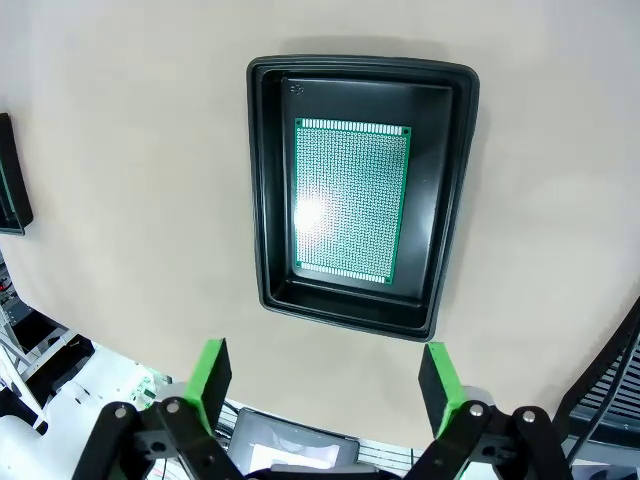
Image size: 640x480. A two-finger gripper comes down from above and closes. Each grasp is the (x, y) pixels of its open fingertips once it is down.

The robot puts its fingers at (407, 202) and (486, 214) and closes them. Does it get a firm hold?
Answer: Yes

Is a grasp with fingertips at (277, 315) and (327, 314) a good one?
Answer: No

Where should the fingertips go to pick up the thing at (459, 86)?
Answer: [[423, 208], [469, 215]]

